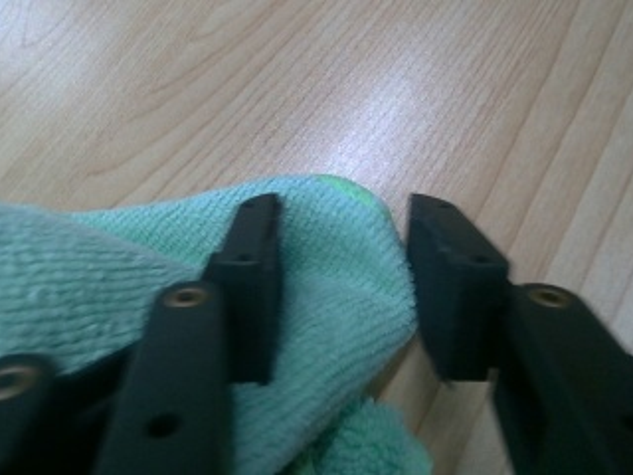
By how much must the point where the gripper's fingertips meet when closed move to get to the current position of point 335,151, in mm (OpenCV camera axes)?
(-5, -27, 11)

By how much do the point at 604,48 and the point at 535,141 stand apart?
39 mm

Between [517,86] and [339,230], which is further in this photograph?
[517,86]

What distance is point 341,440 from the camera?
0.086 m

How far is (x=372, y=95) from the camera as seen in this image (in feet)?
0.416

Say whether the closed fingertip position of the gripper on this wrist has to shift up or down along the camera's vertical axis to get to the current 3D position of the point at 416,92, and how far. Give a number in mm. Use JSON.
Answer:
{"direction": "up", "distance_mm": 45}

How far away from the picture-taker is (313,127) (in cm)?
12.5

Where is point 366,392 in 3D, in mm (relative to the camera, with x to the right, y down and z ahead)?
(11, 34, 94)

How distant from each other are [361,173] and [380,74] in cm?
3.3

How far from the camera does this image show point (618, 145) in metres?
0.117

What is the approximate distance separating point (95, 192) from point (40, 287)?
0.158 feet

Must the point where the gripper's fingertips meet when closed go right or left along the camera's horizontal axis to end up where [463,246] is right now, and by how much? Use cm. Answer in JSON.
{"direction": "right", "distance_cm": 1.7}

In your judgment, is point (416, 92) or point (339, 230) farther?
point (416, 92)

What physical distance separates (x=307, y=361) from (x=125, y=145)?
88 millimetres

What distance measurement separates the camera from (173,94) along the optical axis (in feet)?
0.433

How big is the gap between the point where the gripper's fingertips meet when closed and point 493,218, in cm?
3.8

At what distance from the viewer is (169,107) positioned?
13.1cm

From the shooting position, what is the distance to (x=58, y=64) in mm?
139

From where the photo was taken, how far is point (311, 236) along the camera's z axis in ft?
0.335

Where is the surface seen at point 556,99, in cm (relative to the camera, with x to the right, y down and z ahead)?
(6.9, -4.0, 12.3)

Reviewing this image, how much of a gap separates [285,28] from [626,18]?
0.339ft

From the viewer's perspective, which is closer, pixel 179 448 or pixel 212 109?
pixel 179 448

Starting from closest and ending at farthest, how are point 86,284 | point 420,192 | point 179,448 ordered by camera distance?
point 179,448 → point 86,284 → point 420,192

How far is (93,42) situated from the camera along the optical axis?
140mm

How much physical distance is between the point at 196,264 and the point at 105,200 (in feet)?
0.140

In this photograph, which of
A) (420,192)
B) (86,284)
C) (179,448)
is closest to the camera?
(179,448)

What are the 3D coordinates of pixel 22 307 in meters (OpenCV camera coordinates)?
(-0.056, 0.013, 0.081)
